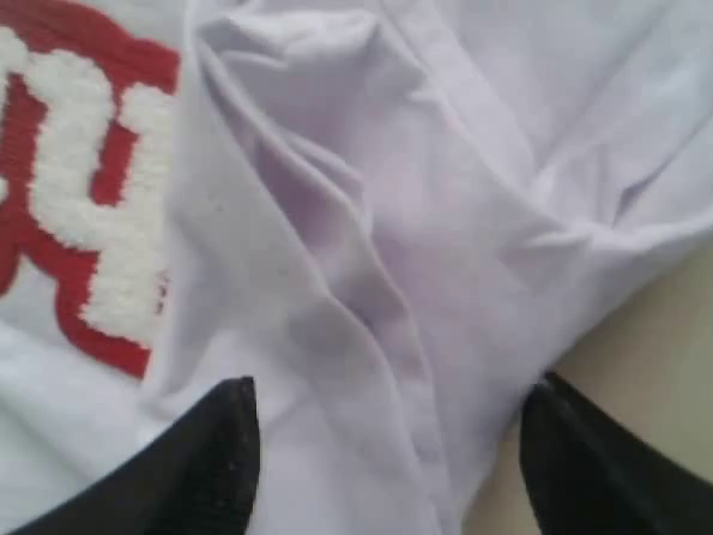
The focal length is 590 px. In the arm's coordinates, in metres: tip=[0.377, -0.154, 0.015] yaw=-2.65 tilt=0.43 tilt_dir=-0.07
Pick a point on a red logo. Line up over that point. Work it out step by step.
Red logo: at (83, 204)
Where the gripper would land: (419, 385)
Offset right in the picture ~ -0.086 m
Offset up in the picture ~ 0.040 m
Picture right, in the arm's axes = (cos(yaw), sin(yaw)) = (cos(-2.65), sin(-2.65)) = (-0.882, -0.472)
Picture up, in the arm's axes = (-sin(yaw), cos(yaw)) = (0.472, -0.882)
Move = offset right * picture right + offset up * picture up = -0.086 * (-0.882, -0.472) + 0.040 * (0.472, -0.882) = (0.095, 0.005) m
New position = tip + move = (0.377, -0.154) + (0.095, 0.005) = (0.472, -0.149) m
Length of the move = sqrt(0.095**2 + 0.005**2) = 0.095 m
Lined up to begin with (within 0.02 m)? 0.095 >= 0.02, so no
